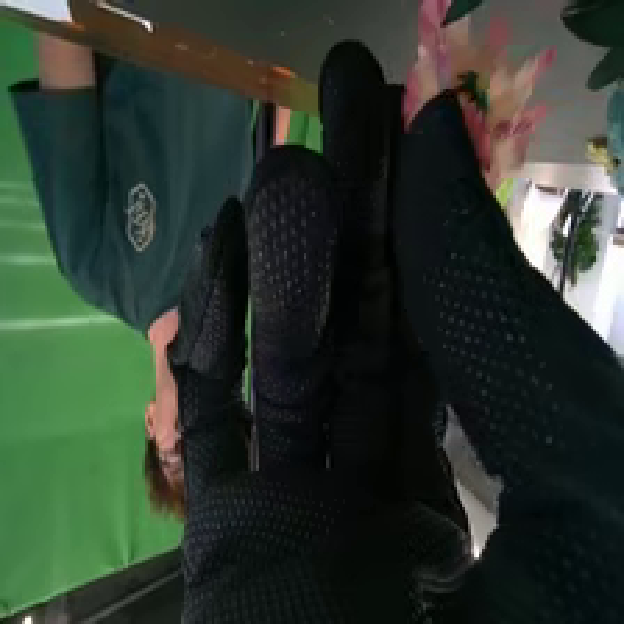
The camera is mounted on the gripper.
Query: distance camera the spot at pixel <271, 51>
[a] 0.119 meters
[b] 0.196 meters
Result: [b] 0.196 meters
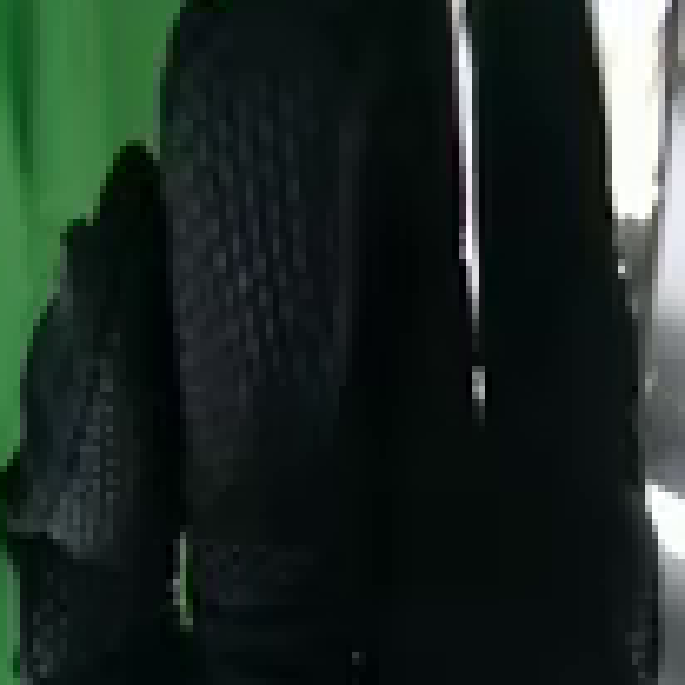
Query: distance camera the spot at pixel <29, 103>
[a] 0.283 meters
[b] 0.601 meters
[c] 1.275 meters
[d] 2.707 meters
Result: [c] 1.275 meters
